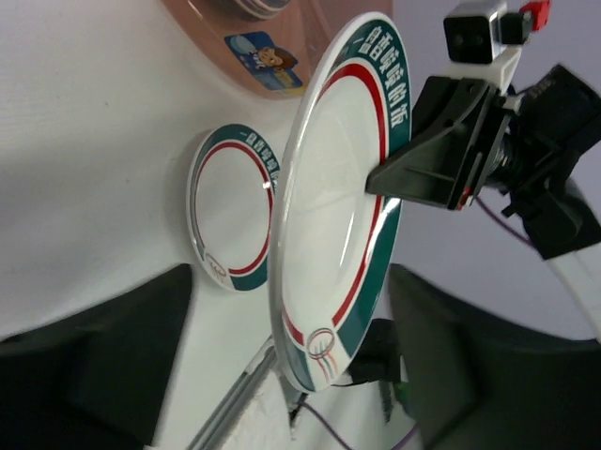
<question>Is point (525,40) further away from the camera than point (260,406)?</question>
<answer>No.</answer>
<question>Relative to the camera, is point (128,254) nearer than point (315,157)?</question>
<answer>No.</answer>
<question>How far is point (15,227) from me, looking through this camera? (in centimetres)</question>
<answer>Approximately 23.2 cm.</answer>
